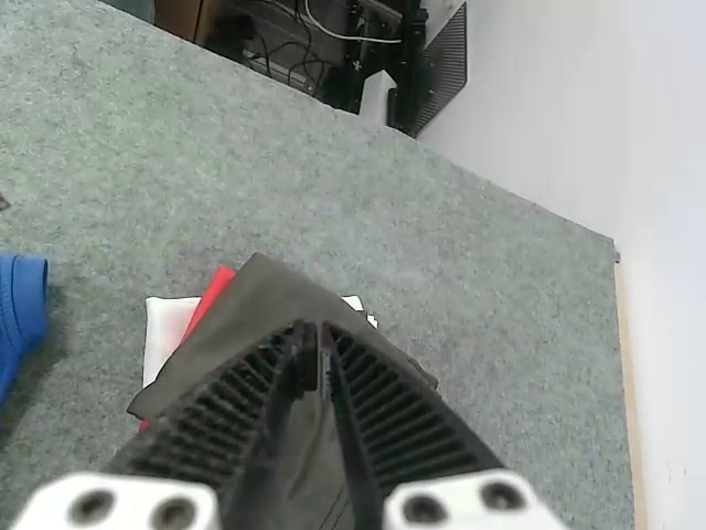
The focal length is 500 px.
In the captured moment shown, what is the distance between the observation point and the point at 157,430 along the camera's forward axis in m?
0.088

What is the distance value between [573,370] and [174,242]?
1.253ft

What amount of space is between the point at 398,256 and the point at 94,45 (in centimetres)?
31.2

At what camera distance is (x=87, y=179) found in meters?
0.374

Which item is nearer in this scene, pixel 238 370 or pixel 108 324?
pixel 238 370

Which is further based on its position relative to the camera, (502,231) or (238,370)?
(502,231)

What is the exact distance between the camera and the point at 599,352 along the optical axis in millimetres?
504

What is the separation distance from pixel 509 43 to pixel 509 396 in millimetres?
741

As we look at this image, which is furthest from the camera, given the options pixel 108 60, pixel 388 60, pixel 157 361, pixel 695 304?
pixel 388 60

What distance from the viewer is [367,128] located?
0.495m

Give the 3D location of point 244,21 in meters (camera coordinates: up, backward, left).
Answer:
(0.605, -1.274, 0.258)

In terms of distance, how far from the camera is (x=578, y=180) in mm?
681

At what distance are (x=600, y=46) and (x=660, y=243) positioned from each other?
1.088 ft

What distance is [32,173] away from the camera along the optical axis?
0.361 meters

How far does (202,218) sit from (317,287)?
0.356 feet

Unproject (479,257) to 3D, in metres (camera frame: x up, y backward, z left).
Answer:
(0.003, -0.489, -0.130)

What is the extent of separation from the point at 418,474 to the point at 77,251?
13.34 inches

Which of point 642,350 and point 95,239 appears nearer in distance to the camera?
point 95,239

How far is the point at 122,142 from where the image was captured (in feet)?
1.295

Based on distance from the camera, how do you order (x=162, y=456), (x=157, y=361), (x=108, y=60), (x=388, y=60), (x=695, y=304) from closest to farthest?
(x=162, y=456) < (x=157, y=361) < (x=108, y=60) < (x=695, y=304) < (x=388, y=60)

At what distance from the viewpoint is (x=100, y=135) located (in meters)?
0.390

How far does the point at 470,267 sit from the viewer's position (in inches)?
18.94

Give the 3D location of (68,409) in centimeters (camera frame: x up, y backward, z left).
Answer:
(-9.3, -31.6, 17.4)
